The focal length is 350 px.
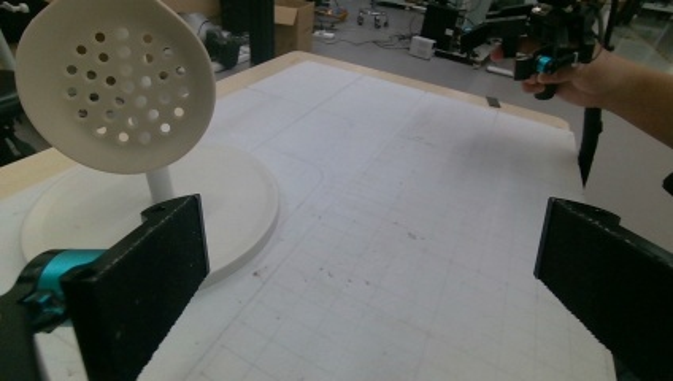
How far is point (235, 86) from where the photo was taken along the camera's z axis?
22.45 inches

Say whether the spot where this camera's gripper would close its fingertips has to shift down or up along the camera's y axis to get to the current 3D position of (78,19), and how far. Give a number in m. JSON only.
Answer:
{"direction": "up", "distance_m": 0.106}

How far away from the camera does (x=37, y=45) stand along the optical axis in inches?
7.57

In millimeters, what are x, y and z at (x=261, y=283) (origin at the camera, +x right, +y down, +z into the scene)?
(-59, 72, 267)

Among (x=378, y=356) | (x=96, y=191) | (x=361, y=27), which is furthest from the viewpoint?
(x=361, y=27)

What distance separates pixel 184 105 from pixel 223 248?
11.4cm

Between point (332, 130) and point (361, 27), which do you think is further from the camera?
point (361, 27)

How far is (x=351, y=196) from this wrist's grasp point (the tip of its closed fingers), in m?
0.25

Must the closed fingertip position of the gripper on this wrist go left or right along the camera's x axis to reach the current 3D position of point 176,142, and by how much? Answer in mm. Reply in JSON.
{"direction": "left", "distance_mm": 121}

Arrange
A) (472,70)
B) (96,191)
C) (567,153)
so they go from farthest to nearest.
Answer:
1. (472,70)
2. (567,153)
3. (96,191)

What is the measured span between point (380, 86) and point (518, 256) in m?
0.41

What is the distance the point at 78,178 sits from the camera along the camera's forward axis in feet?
1.08

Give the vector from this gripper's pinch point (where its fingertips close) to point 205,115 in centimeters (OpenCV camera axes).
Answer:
(-10.0, -6.0, 12.3)

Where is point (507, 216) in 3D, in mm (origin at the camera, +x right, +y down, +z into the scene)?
(181, 28, 365)

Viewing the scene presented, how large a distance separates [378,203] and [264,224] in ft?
0.40

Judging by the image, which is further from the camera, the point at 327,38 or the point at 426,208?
the point at 327,38

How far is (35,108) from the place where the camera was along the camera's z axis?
0.20 meters

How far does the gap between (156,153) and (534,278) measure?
32.1 centimetres

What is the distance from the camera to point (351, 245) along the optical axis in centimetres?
31.0

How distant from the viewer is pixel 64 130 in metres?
0.21

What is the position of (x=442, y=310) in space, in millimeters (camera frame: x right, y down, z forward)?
(81, 92, 264)

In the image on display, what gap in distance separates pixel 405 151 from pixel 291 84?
0.841 feet

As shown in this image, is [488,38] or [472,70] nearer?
[488,38]

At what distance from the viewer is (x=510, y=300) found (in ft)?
0.91

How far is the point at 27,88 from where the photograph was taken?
0.20 meters

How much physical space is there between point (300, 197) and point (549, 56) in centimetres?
30.1

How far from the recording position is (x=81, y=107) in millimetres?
215
